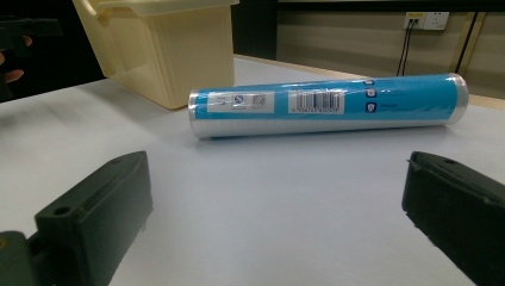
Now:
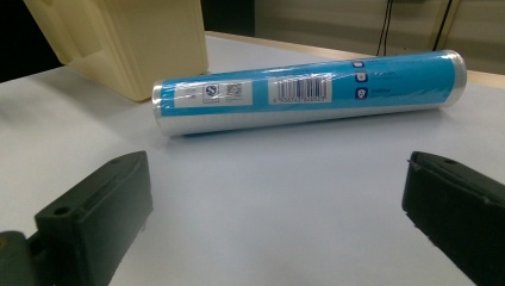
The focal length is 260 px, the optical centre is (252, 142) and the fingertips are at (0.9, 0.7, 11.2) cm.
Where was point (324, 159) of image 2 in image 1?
[335, 162]
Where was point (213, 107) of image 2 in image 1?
[240, 113]
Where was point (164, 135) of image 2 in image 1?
[195, 136]
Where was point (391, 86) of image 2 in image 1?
[398, 102]
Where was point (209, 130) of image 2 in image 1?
[234, 134]
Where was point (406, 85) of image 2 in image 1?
[412, 101]
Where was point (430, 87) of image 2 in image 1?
[434, 105]
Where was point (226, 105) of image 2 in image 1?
[251, 112]
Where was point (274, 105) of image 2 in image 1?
[293, 114]
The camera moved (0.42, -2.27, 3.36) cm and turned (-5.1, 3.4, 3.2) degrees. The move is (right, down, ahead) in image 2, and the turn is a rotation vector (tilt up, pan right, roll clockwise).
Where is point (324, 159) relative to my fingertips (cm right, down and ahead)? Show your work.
Same point in image 1: (335, 162)
Lens distortion: small
Corrected for the turn = (335, 162) rotated by (5.1, -3.4, -3.2) degrees = (318, 135)
Parallax in y = 135 - 159 = -24 px
Pixels from centre = 135 - 142 = -7 px
Depth = (focal length * move down - pixels from centre * move ahead) / parallax = (260 * (-2.27) - (-7) * 3.36) / (-24) = (-590.2 - (-23.52)) / (-24) = -566.68 / (-24) = 23.6 cm
Right of the camera = (x - centre x) * depth / focal length = (324 - 252) * 23.6 / 260 = 6.5 cm
Down from the camera = (y - centre y) * depth / focal length = (159 - 142) * 23.6 / 260 = 1.5 cm
Offset = (right, down, depth) - fingertips = (6.5, 1.5, 23.6) - (0.9, 0.7, 11.2) = (5.6, 0.8, 12.4) cm
Between the fingers? no
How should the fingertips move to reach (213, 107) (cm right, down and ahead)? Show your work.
Same point in image 1: (240, 113)
Lens distortion: small
Corrected for the turn = (240, 113) rotated by (5.1, -3.4, -3.2) degrees = (222, 90)
Parallax in y = 90 - 107 = -17 px
Pixels from centre = 90 - 142 = -52 px
Depth = (focal length * move down - pixels from centre * move ahead) / parallax = (260 * (-2.27) - (-52) * 3.36) / (-17) = (-590.2 - (-174.72)) / (-17) = -415.48 / (-17) = 24.4 cm
Right of the camera = (x - centre x) * depth / focal length = (213 - 252) * 24.4 / 260 = -3.7 cm
Down from the camera = (y - centre y) * depth / focal length = (107 - 142) * 24.4 / 260 = -3.3 cm
Offset = (right, down, depth) - fingertips = (-3.7, -3.3, 24.4) - (0.9, 0.7, 11.2) = (-4.6, -4.0, 13.2) cm
Between the fingers? no
